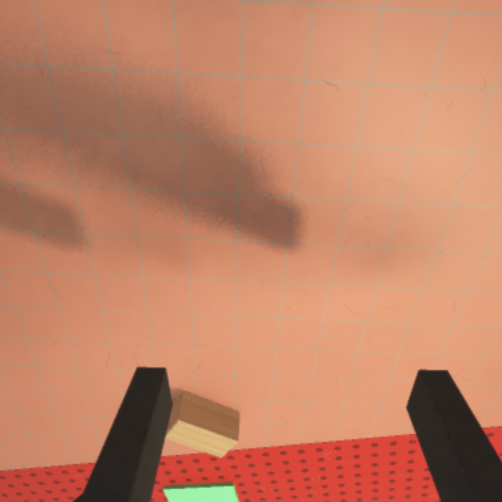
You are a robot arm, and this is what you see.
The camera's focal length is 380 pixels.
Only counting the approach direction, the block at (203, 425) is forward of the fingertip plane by 50 mm.
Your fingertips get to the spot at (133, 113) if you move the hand 57 mm left, 72 mm up and 65 mm forward.
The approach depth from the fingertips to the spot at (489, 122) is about 66 mm.
